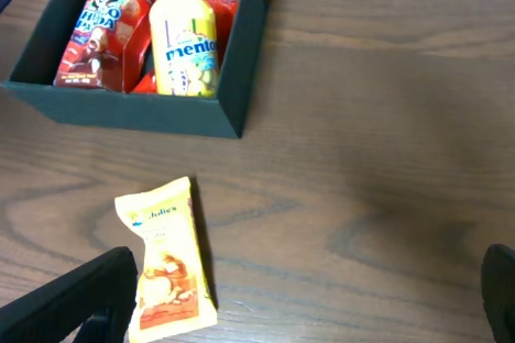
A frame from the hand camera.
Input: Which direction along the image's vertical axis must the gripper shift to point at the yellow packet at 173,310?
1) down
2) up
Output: 1
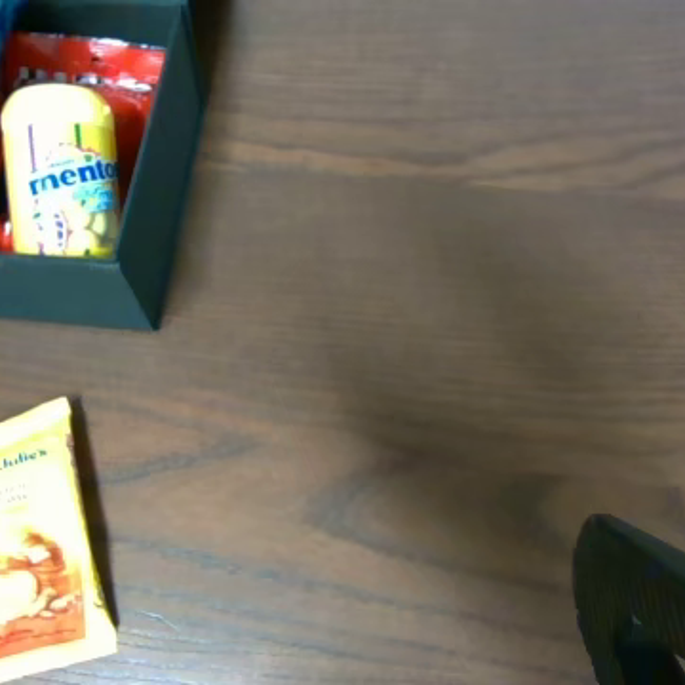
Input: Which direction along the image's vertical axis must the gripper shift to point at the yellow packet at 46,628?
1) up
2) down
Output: 2
